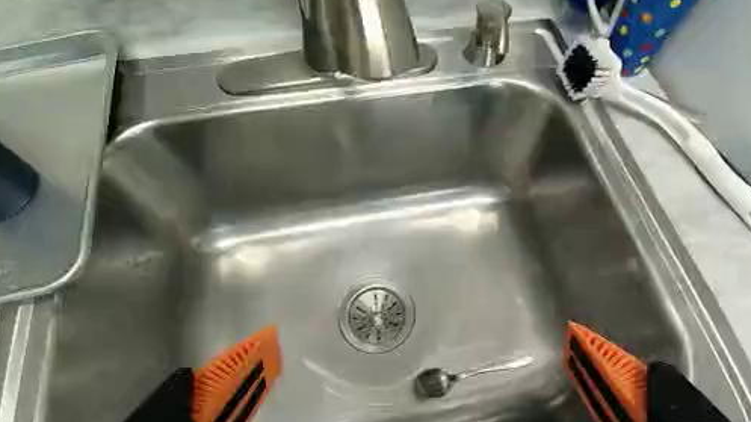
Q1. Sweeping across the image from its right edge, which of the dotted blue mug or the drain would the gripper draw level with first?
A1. the dotted blue mug

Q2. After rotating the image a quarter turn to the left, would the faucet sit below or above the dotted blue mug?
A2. below

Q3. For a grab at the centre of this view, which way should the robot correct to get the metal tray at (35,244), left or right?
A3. left

